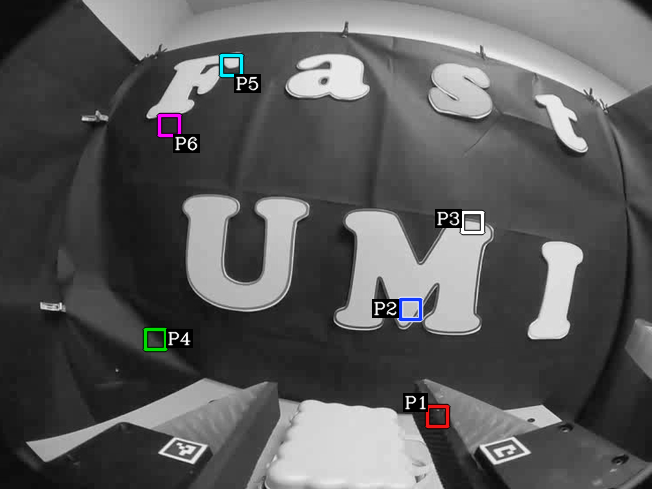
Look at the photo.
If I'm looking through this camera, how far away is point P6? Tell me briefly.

Roughly 0.683 m from the viewpoint.

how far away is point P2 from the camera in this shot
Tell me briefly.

0.609 m.

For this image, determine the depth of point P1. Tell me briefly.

Maybe 0.095 m.

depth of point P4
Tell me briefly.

Around 0.742 m.

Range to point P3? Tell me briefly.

It's roughly 0.604 m from the lens.

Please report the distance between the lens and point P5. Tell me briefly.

0.680 m.

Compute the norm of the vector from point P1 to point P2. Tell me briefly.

It comes to 0.541 m.

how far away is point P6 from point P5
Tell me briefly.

It's about 0.279 m.

